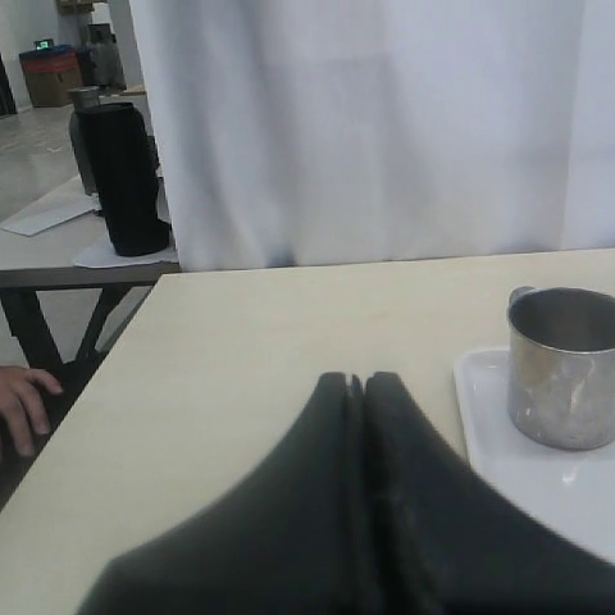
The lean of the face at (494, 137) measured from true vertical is 8 deg.
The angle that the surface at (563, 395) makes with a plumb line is 6 deg.
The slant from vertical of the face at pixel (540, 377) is 4 deg.
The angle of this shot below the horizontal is 26 deg.
